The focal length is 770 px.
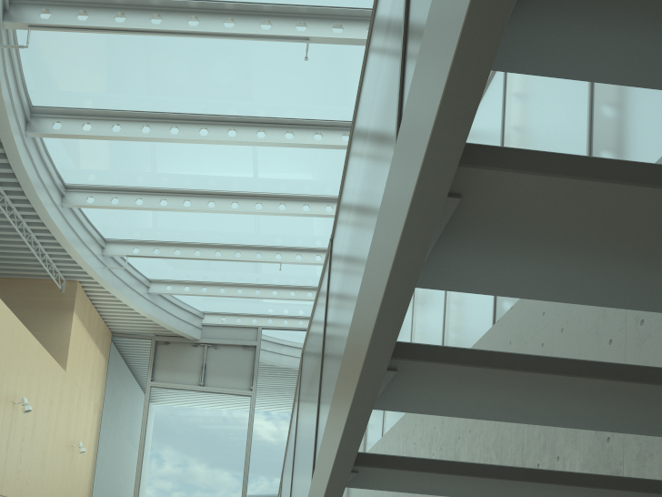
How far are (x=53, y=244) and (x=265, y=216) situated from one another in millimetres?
2868

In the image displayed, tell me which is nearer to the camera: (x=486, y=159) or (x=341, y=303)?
(x=486, y=159)

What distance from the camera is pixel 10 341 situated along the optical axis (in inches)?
345

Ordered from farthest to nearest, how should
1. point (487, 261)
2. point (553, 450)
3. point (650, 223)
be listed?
1. point (553, 450)
2. point (487, 261)
3. point (650, 223)

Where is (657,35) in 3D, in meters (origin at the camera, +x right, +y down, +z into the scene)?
(0.45, -0.28, 1.20)

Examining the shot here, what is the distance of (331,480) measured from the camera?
1.91m

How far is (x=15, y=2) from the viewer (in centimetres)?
696

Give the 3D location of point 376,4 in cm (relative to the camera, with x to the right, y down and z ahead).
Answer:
(12, -62, 232)

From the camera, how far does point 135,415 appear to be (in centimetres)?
1402

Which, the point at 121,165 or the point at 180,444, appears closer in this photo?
the point at 121,165

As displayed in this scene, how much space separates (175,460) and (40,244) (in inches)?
203

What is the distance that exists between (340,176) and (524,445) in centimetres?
539

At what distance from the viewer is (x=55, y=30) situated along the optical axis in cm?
696

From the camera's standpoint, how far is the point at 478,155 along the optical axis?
4.05 ft

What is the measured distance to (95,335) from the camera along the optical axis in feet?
43.3

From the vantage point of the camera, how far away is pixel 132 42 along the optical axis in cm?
750

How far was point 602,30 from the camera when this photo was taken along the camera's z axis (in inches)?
47.2

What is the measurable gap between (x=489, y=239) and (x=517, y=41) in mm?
343

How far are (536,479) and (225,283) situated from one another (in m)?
11.6

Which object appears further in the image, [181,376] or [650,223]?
[181,376]

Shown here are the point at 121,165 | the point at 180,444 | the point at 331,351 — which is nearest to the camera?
the point at 331,351

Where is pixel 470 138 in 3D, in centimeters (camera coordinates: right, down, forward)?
(135, -100, 815)

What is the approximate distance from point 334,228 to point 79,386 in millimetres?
10268
